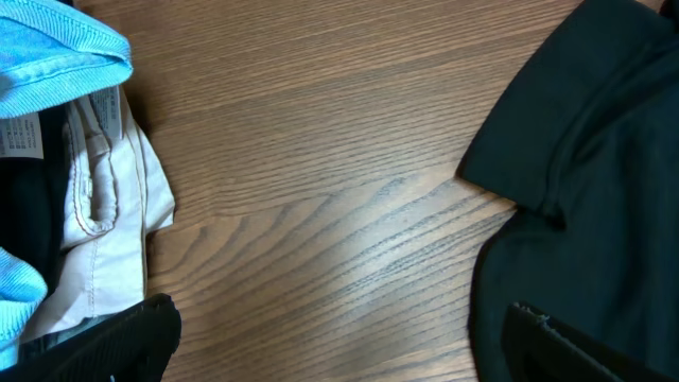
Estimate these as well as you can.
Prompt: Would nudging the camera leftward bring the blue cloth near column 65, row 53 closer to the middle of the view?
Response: yes

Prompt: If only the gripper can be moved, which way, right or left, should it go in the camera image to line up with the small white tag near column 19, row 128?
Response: left

